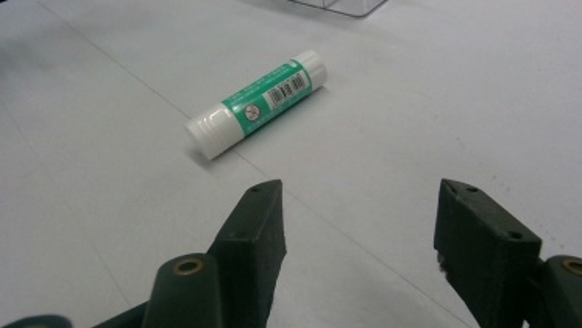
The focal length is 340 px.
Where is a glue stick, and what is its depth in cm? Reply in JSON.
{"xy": [242, 113], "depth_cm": 20.0}
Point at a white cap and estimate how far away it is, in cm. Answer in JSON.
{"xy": [214, 128], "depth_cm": 19.5}
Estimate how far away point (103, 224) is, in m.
0.190
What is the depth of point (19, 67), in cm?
32.5
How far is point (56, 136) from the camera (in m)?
0.248
